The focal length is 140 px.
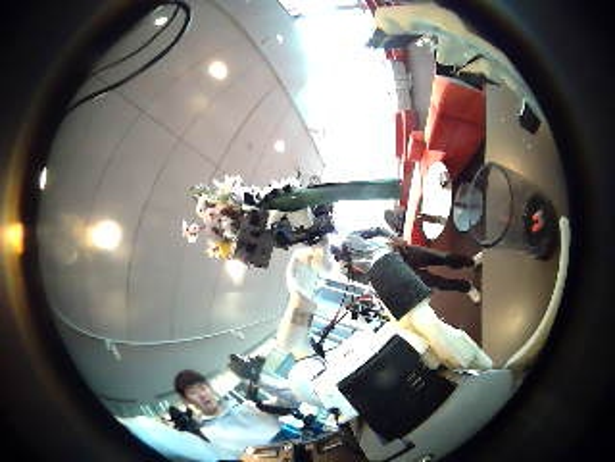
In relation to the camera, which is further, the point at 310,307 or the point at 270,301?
the point at 270,301

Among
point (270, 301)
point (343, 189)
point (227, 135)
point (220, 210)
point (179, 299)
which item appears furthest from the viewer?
point (270, 301)

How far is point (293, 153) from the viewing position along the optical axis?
3.006 m

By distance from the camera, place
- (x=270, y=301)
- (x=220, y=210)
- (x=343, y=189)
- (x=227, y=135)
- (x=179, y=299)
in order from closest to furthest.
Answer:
(x=343, y=189) → (x=220, y=210) → (x=179, y=299) → (x=227, y=135) → (x=270, y=301)

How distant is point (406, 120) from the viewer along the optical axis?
8.680ft

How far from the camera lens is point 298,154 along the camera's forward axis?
3208mm

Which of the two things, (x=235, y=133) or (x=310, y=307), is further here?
(x=235, y=133)

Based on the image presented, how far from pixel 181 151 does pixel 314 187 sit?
70.58 inches

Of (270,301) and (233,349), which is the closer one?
(233,349)

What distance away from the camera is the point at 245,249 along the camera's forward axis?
9.14 inches

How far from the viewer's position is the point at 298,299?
40.5 cm

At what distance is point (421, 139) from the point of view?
5.125 feet

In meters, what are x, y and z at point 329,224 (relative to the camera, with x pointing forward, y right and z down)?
(0.368, 0.069, -0.008)

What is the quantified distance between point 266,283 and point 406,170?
398.5 centimetres

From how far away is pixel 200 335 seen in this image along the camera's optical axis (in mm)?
1407

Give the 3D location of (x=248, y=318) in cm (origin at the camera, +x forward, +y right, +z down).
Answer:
(225.7, -96.5, 164.0)

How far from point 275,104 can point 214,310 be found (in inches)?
146.90

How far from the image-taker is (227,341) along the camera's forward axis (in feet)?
5.935

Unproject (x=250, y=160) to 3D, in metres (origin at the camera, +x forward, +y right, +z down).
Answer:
(2.055, -0.799, -1.029)

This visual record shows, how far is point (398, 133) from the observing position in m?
3.270

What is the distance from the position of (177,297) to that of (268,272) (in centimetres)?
165.6

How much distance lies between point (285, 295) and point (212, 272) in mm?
2070

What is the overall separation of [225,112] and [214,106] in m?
0.197
